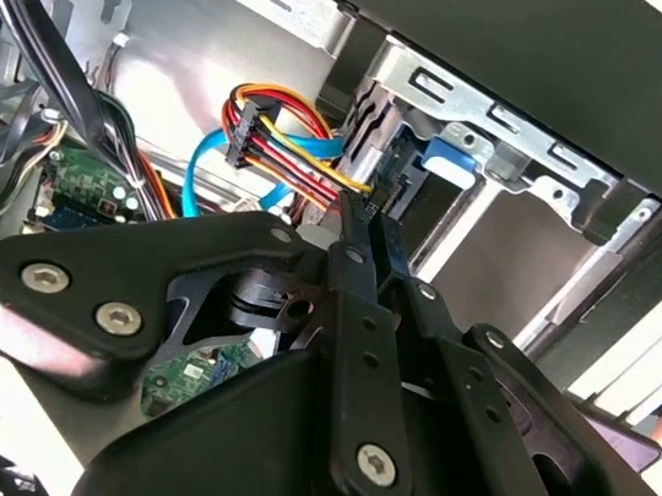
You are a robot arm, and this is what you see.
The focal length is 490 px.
Which lies at the greater depth: pixel 423,98 or pixel 194,245? Pixel 423,98
Estimate depth: pixel 500,349. About 113 millimetres
What is the direct line distance between pixel 644,315 and pixel 194,245? About 149 millimetres
Is distance camera to pixel 47,55 smaller than 100 millimetres? (Y/N) N
Let me know the depth of pixel 6,130. About 227 millimetres
How far is pixel 71,9 to pixel 423,98? About 182 millimetres
Need the farther of pixel 71,9 and pixel 644,315 from the camera. Pixel 71,9
